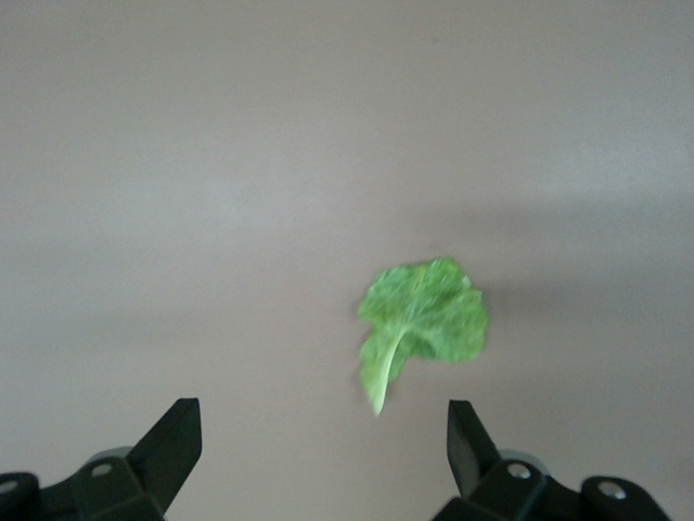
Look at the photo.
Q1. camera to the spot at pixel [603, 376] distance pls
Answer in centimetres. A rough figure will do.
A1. 44

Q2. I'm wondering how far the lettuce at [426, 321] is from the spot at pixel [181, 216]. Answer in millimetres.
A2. 286

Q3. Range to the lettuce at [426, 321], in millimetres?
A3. 434

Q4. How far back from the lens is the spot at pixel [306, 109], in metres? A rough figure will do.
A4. 0.43

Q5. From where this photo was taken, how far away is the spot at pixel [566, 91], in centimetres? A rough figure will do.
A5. 41

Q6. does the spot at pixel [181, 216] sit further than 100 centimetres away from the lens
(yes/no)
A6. no

